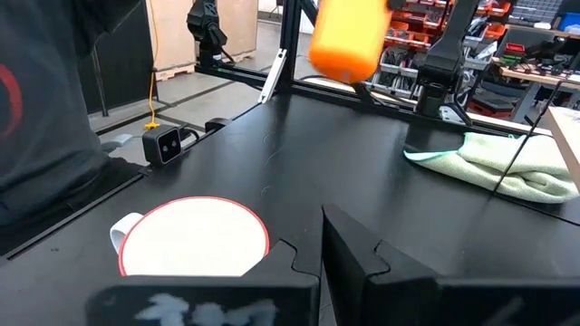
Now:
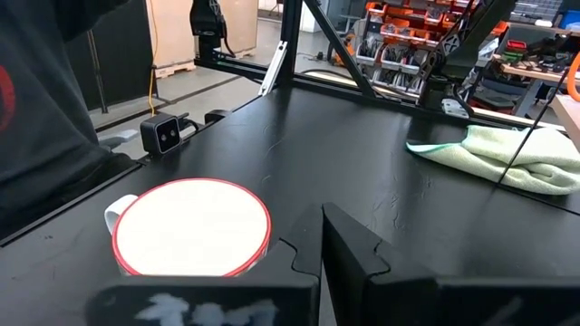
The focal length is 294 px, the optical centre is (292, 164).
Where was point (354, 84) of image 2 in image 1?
[353, 91]
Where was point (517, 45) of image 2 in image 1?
[515, 48]
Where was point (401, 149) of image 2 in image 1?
[398, 157]
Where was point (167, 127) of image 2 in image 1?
[168, 138]
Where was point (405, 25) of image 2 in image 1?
[404, 29]
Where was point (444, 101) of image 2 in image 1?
[441, 108]
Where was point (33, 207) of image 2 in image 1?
[37, 216]
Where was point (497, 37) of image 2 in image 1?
[495, 40]
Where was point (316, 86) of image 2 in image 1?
[316, 93]
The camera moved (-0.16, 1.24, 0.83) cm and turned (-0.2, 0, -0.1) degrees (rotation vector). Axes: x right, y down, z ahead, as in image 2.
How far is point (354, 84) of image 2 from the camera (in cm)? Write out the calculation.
Same point in image 1: (353, 91)
Lens distortion: small
Corrected for the turn = (353, 91) rotated by (0.2, 0, 0.1) degrees = (353, 90)
Parallax in y = 90 - 84 = 6 px, too small to triangulate
Depth by eye ≈ 74.8 cm
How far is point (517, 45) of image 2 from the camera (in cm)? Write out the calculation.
Same point in image 1: (515, 48)
Lens distortion: small
Corrected for the turn = (515, 48) rotated by (0.2, 0, 0.1) degrees = (516, 47)
Parallax in y = 47 - 45 = 2 px, too small to triangulate
Depth by eye ≈ 217.1 cm
